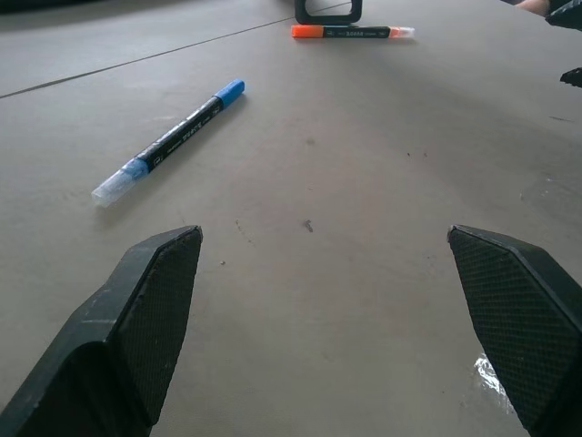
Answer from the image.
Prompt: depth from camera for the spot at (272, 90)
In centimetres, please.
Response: 28.5 cm.

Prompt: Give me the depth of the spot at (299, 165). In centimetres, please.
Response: 22.9 cm.

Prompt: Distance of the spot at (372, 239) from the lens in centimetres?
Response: 19.4 cm.

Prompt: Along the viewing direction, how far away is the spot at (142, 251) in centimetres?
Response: 7.5 cm.

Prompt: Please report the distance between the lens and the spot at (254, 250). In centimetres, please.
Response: 17.8 cm.

